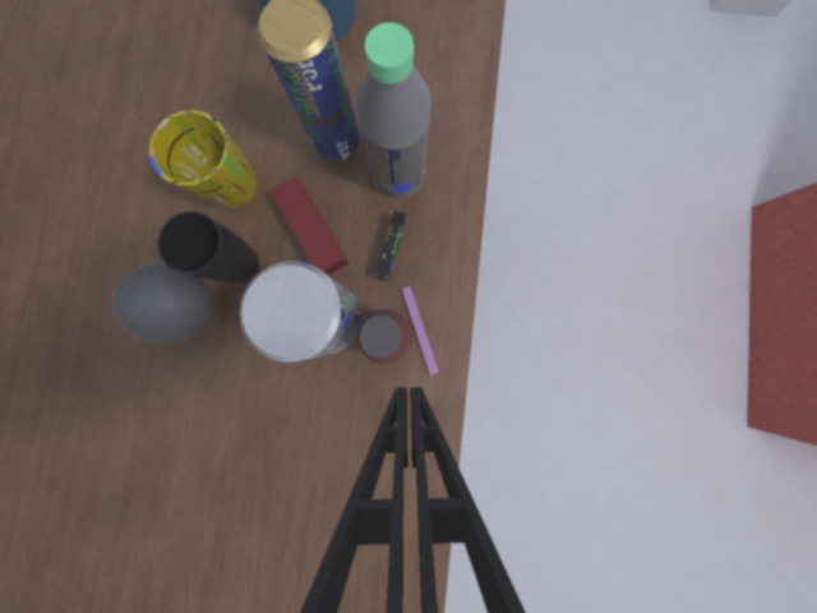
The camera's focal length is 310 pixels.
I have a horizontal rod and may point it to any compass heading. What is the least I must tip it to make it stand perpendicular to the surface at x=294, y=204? Approximately 90 degrees.
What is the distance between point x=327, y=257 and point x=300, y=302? Approximately 10.3 centimeters.
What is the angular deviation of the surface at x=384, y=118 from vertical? Approximately 28 degrees.
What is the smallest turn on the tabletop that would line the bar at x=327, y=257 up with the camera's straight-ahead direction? Approximately 26 degrees.
